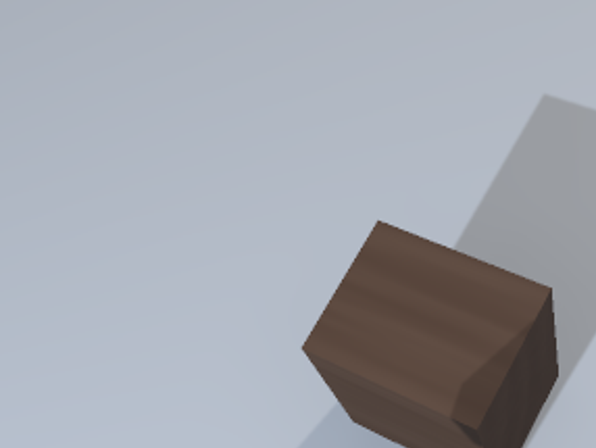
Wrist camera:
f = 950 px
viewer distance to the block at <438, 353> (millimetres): 165
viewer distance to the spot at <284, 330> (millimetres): 225
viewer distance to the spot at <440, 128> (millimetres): 242
